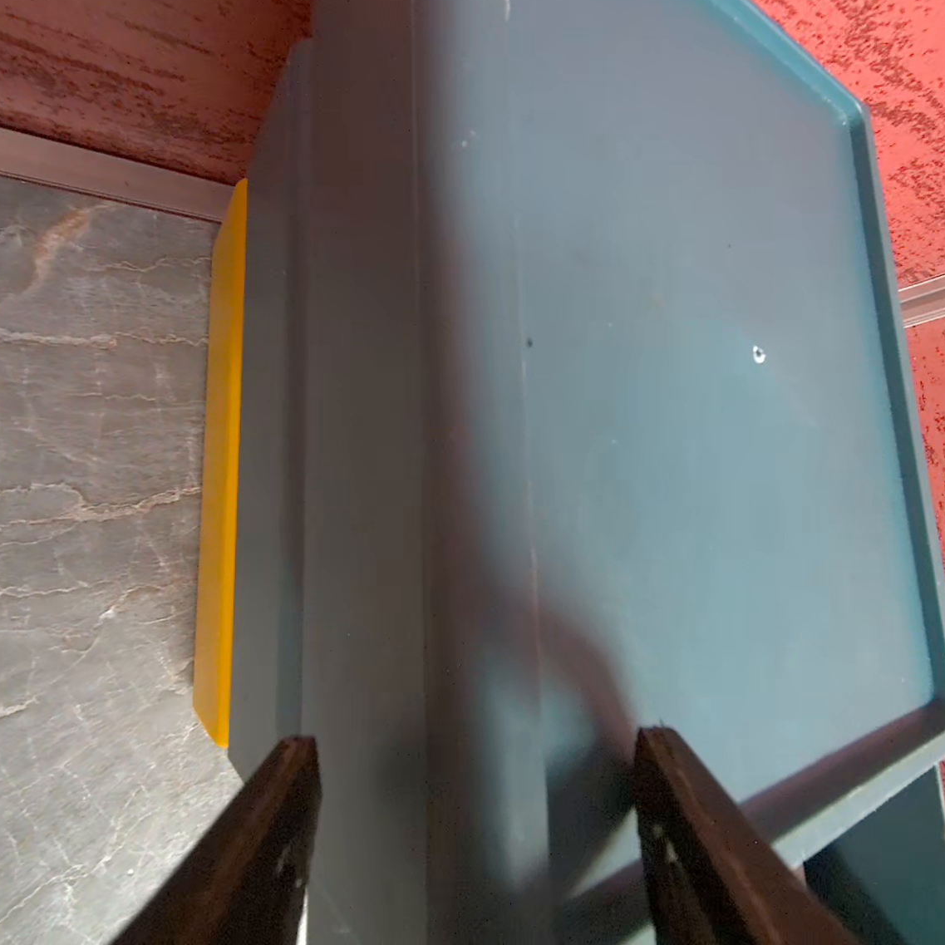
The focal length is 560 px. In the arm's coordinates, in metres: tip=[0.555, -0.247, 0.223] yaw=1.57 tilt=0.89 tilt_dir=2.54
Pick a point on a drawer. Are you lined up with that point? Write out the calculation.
Drawer: at (677, 379)
Spot straight below the gripper: (477, 759)
Offset right in the image ≈ 0.044 m
Offset up in the image ≈ 0.067 m
Image right, in the arm's axes = (cos(yaw), sin(yaw)) = (cos(1.57), sin(1.57)) = (0.001, 1.000)
Image up, in the arm's axes = (-sin(yaw), cos(yaw)) = (-1.000, 0.001)
Move = offset right × image right + offset up × image up = 0.044 × (0.001, 1.000) + 0.067 × (-1.000, 0.001) = (-0.067, 0.044) m
Goal = tip + move = (0.555, -0.247) + (-0.067, 0.044) = (0.488, -0.203) m
Distance to move = √((-0.067)² + 0.044²) = 0.080 m
Lined up (within 0.02 m)? 0.080 ≥ 0.02, so no
